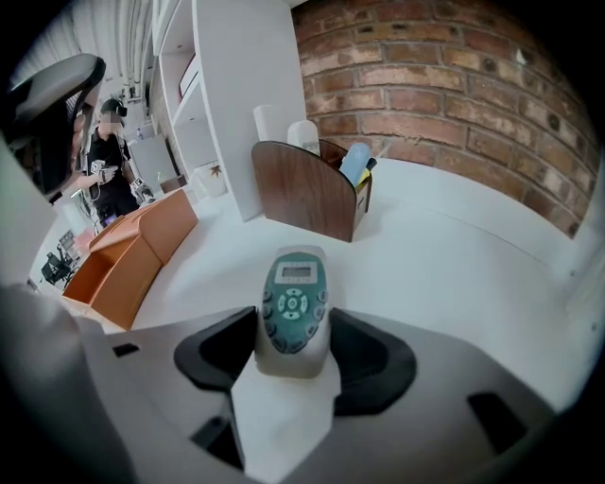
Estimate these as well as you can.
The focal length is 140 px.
How far off is the surface at (316, 340) from whoever took this picture?
A: 76 mm
B: 146 mm
C: 280 mm
D: 40 mm
-> A: 76 mm
Less than 200 mm between the lens and the grey remote control at (294, 307)?
A: No
B: Yes
-> B: Yes
Figure out whether the brown wooden organizer at (307, 190) or the surface at (376, 172) is nearer the camera.
A: the brown wooden organizer at (307, 190)
B: the surface at (376, 172)
-> A: the brown wooden organizer at (307, 190)
the depth at the surface at (285, 174)?
A: 91 mm
B: 25 mm
C: 173 mm
D: 48 mm
-> C: 173 mm
